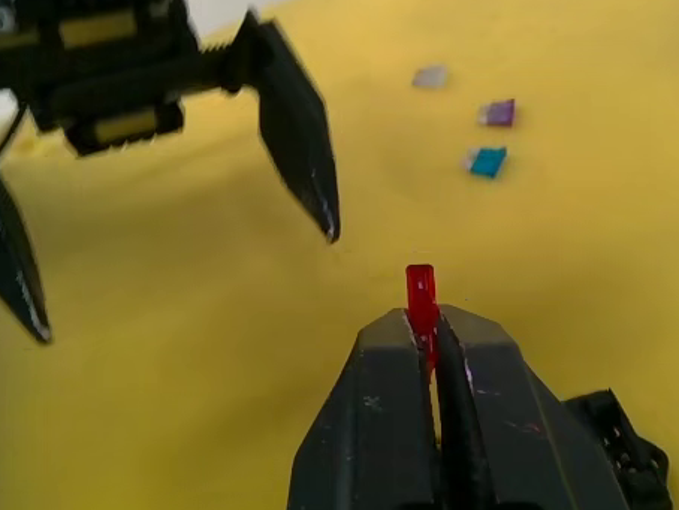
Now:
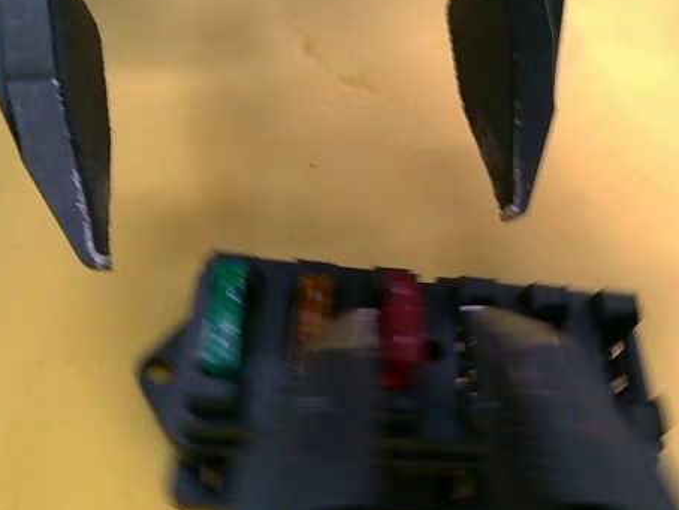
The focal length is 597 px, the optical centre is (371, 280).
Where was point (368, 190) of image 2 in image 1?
hidden
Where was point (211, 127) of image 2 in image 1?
[265, 361]
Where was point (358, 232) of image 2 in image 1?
hidden
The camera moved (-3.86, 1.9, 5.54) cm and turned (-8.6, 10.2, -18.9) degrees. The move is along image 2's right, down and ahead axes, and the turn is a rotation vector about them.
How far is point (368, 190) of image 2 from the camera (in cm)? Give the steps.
Match in image 1: hidden, so can't triangulate
Depth ≈ 16.3 cm
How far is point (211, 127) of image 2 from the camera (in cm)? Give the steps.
Match in image 1: (265, 361)
Lens distortion: small
Without the rotation = (265, 361) rotated by (8.6, -10.2, 18.9) degrees = (146, 216)
Disparity in y = 216 - 127 = 89 px
Pixels from centre = 216 - 280 = -64 px
Depth = (focal length · move down - pixels from centre · move ahead) / disparity = (597 · 1.9 - (-64) · 5.54) / 89 = (1134.3 - (-354.56)) / 89 = 1488.86 / 89 = 16.7 cm
